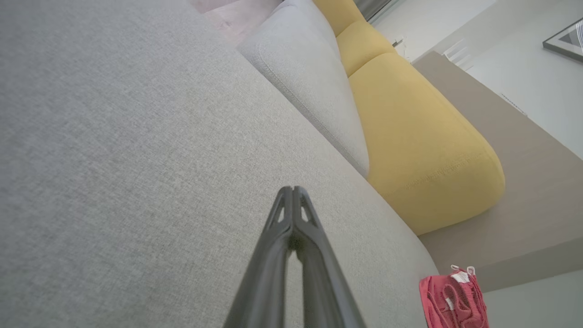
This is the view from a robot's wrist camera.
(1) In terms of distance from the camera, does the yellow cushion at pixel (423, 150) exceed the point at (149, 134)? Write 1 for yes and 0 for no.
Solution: 1
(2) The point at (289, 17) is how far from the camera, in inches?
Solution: approx. 39 in
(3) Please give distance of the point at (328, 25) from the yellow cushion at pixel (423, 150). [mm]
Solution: approx. 2043 mm
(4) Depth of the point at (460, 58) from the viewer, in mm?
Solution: approx. 1601 mm
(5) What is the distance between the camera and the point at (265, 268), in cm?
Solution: approx. 6 cm
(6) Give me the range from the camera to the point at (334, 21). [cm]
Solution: approx. 239 cm
